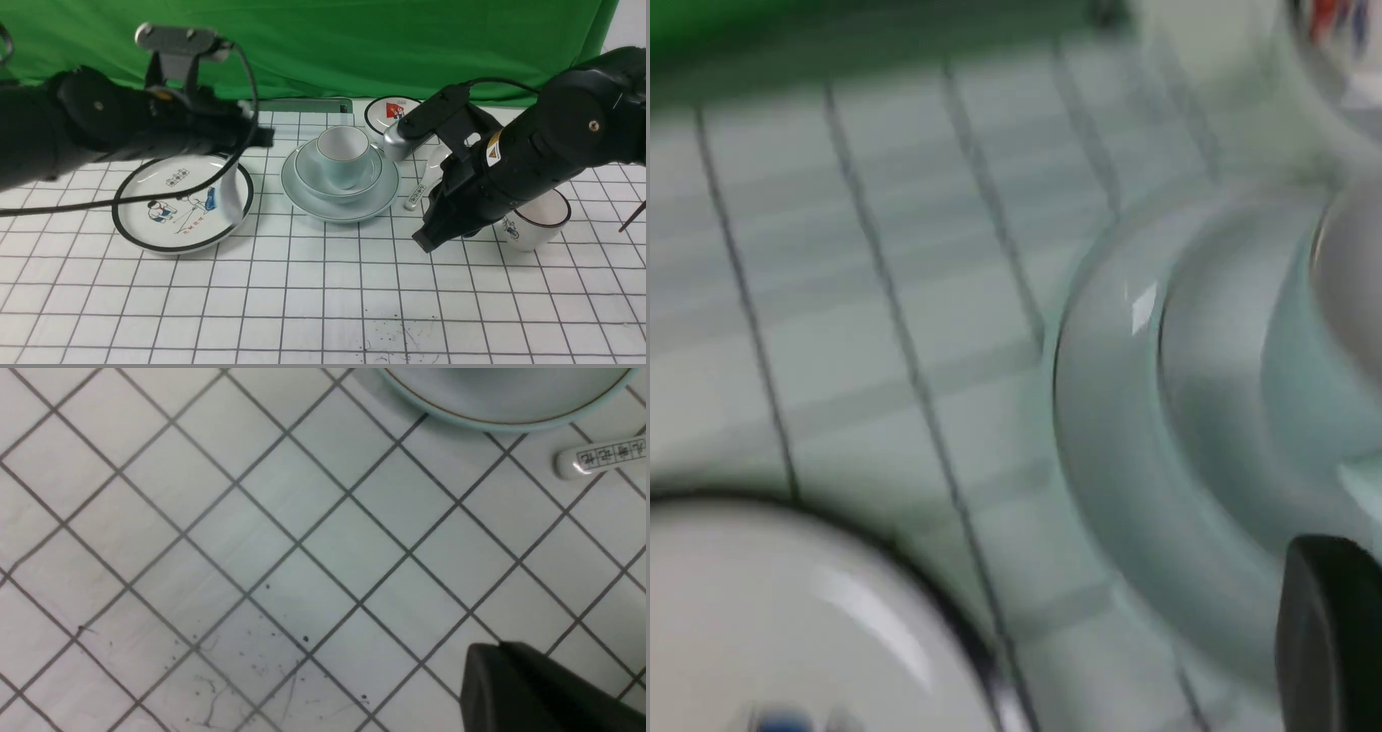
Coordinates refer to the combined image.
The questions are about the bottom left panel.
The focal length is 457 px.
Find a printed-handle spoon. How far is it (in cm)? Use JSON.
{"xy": [600, 459], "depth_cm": 25.9}
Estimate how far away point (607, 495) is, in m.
0.266
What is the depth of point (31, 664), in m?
0.244
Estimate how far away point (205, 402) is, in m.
0.255
